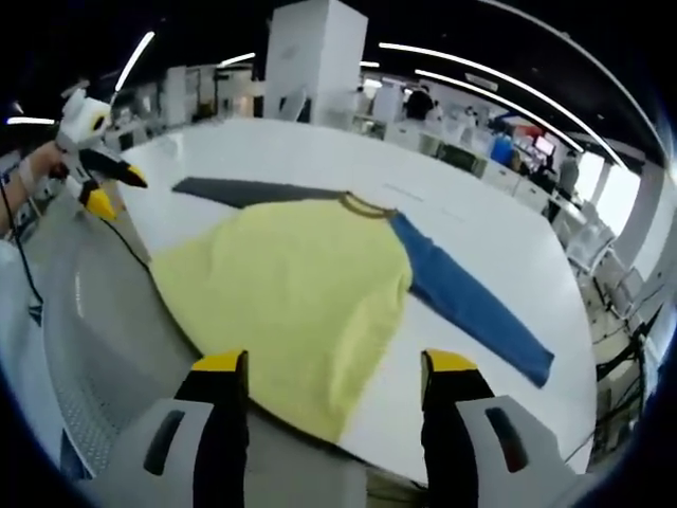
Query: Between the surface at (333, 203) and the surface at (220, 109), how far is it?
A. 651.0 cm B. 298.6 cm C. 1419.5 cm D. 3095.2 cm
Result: A
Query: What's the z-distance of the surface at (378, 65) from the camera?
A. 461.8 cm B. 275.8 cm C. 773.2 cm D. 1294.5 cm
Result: A
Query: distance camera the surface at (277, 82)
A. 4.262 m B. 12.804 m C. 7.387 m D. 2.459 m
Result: D
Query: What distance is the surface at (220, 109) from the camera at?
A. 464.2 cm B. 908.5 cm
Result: A
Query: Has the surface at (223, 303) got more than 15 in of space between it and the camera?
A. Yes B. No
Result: B
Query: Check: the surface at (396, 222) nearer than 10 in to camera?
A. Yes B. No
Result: B
